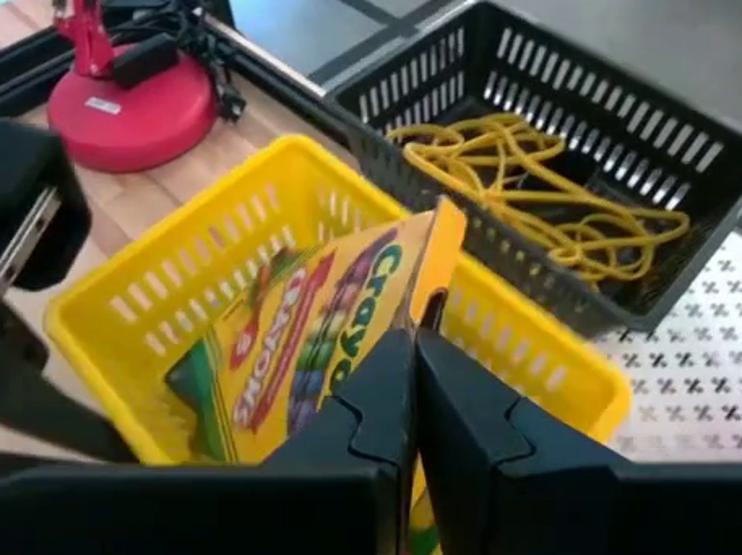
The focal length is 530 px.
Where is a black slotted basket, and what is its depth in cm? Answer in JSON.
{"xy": [487, 64], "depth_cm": 27.1}
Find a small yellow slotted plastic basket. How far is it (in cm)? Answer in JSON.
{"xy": [293, 200], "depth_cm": 23.1}
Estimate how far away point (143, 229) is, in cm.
41.9
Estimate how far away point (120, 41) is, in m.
0.477
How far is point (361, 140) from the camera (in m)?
0.224
